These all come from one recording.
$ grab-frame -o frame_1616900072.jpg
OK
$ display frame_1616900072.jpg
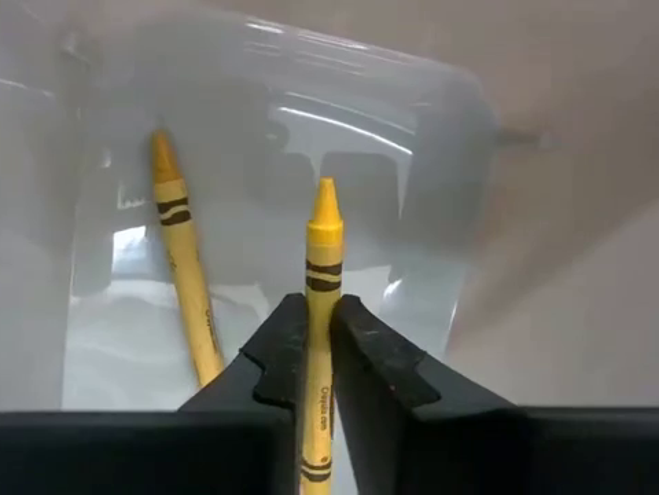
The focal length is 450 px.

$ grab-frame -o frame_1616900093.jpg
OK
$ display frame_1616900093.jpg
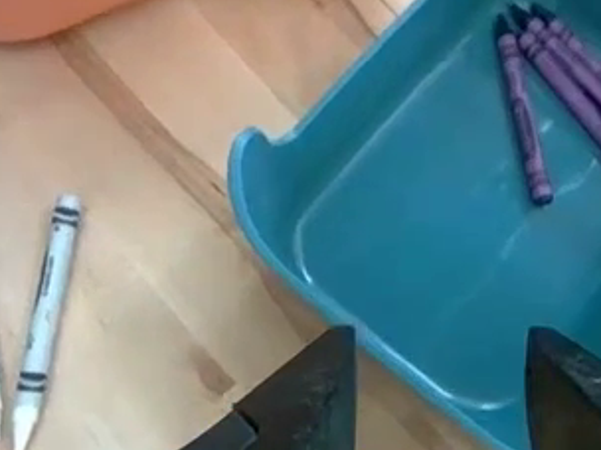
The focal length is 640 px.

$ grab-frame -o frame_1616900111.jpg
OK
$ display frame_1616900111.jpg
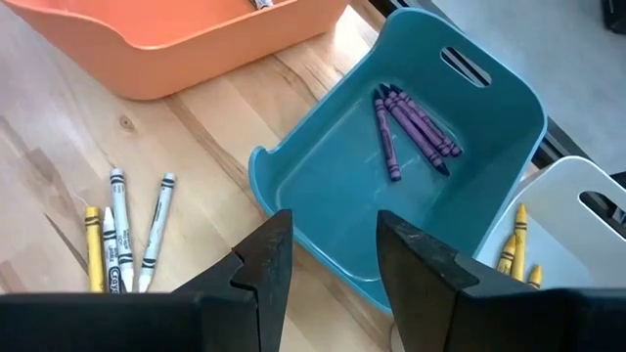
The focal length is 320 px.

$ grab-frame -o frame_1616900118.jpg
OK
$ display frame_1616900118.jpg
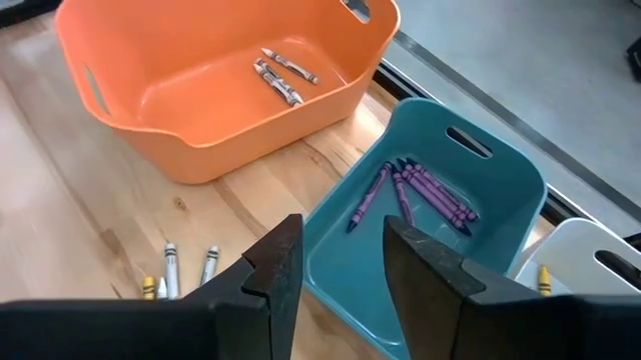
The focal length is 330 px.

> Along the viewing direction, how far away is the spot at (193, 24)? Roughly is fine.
about 36 cm
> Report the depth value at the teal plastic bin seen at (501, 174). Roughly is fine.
about 30 cm
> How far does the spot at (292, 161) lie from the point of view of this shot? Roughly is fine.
about 35 cm
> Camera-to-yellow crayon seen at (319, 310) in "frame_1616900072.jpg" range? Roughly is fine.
about 10 cm
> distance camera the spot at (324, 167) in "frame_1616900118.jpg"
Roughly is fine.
about 35 cm
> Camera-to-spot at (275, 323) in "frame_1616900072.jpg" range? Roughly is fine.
about 9 cm
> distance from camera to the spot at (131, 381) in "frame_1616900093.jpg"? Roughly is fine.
about 24 cm
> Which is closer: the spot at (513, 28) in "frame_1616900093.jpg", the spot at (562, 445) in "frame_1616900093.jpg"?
the spot at (562, 445) in "frame_1616900093.jpg"
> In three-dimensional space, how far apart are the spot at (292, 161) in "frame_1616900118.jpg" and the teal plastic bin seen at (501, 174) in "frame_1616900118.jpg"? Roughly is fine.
about 20 cm
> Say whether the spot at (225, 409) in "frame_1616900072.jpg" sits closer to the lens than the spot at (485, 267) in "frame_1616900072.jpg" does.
yes
